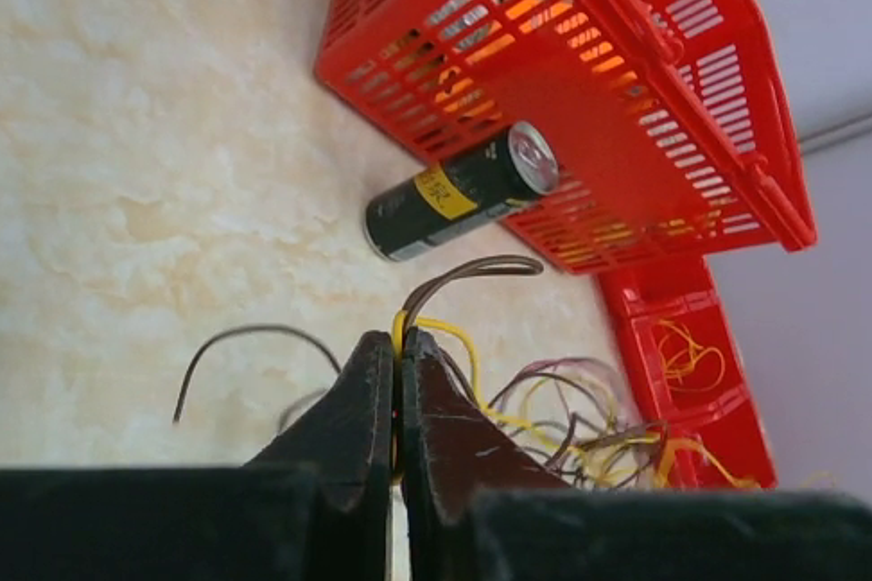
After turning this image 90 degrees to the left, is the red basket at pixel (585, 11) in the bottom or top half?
top
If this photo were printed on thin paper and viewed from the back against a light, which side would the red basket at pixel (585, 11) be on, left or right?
left
